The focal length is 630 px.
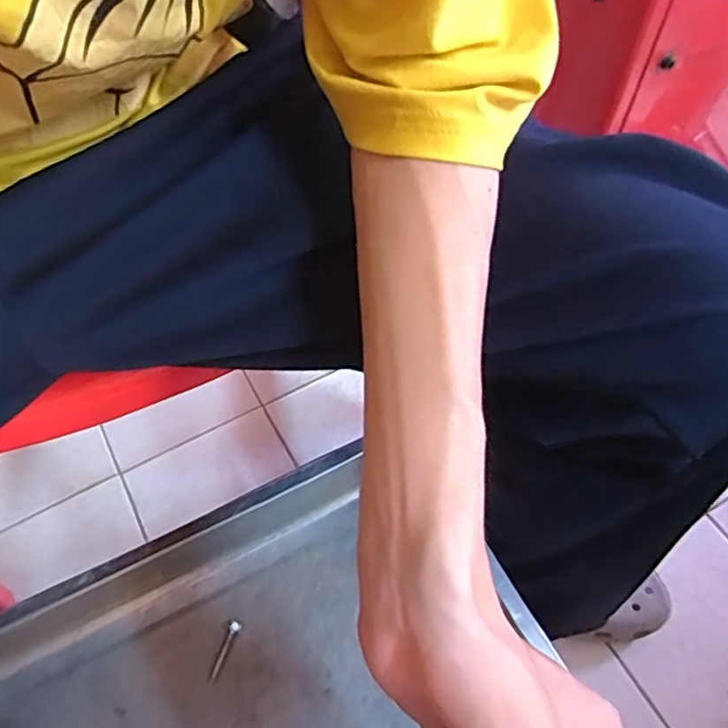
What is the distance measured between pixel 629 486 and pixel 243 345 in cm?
22.1

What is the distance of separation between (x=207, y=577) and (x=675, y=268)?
38.7cm

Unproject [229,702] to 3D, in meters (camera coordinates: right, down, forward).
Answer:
(-0.094, 0.236, 0.433)

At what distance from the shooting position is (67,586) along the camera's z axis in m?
0.432

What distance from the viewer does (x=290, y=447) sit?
2.710 ft

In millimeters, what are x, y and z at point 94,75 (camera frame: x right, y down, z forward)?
(-112, -119, 261)

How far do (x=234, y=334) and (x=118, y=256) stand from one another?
0.073m

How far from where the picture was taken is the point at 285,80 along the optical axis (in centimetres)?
35.6

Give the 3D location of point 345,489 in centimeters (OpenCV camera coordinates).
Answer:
(-1.5, 10.0, 50.1)

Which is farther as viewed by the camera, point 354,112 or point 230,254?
point 230,254

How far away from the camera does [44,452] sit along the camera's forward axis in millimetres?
811

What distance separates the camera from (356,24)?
0.271 metres

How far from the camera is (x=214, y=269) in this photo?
1.083 ft

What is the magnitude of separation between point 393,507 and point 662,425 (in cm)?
13.6

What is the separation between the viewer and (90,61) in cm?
24.7

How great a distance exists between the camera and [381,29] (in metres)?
0.264

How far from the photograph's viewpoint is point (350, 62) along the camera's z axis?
0.282m

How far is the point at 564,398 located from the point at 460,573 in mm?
123

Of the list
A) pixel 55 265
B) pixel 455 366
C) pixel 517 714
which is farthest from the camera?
pixel 55 265

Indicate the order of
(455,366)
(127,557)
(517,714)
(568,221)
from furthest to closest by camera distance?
(127,557) → (568,221) → (455,366) → (517,714)

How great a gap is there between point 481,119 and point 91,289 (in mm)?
209

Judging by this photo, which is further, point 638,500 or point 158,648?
point 158,648

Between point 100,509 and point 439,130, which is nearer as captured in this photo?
point 439,130
